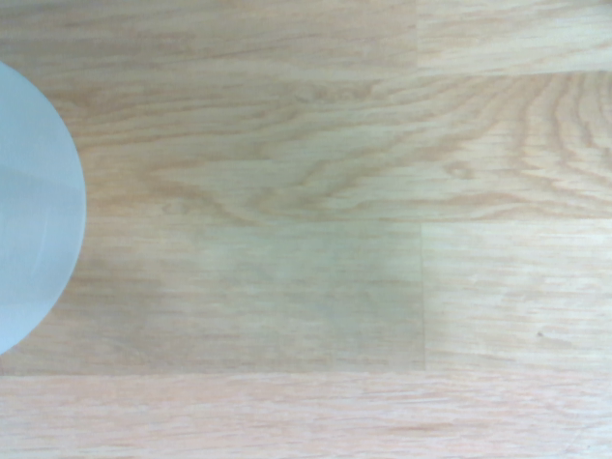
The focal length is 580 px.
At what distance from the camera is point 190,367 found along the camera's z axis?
0.683 feet

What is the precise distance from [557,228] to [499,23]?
0.074m

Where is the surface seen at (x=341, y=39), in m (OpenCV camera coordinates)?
(0.013, -0.068, 0.210)

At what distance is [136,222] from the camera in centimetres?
21.0

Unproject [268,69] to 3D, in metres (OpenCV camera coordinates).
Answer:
(-0.013, -0.058, 0.210)

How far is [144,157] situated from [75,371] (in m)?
0.080

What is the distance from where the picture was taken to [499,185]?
205 millimetres

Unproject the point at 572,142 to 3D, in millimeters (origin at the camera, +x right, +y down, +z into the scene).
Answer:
(92, -30, 204)

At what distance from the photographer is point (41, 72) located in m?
0.212

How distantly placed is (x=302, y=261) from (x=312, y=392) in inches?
1.83

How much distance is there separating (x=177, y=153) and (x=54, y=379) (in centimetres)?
9.1

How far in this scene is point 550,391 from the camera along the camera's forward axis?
7.98 inches

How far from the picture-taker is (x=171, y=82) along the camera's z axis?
212mm

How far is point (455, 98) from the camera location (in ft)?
0.680

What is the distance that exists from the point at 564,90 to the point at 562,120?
0.010m

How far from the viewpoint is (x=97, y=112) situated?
0.212m

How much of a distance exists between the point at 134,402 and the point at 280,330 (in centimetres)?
5.7

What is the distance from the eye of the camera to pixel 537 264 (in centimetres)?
20.4
